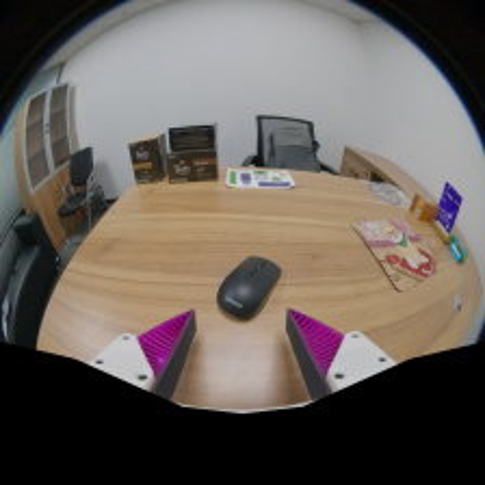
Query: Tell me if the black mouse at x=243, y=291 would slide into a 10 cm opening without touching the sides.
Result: yes
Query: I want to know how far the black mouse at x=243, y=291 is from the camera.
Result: 22.8 cm
